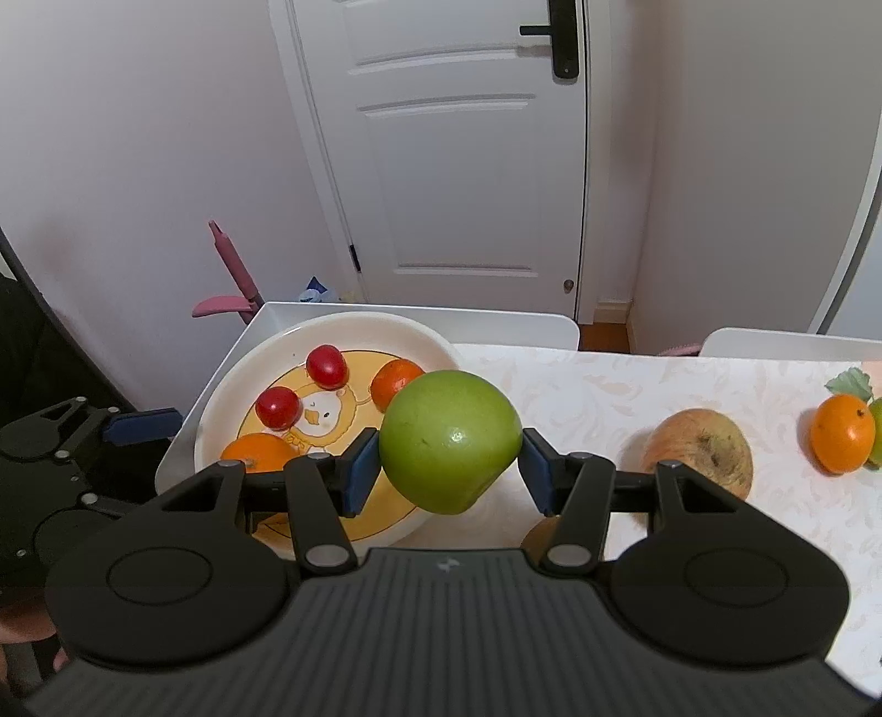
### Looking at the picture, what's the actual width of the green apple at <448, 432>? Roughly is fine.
2 inches

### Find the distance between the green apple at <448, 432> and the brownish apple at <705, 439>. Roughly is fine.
6 inches

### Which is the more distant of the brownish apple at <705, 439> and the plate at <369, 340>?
The plate

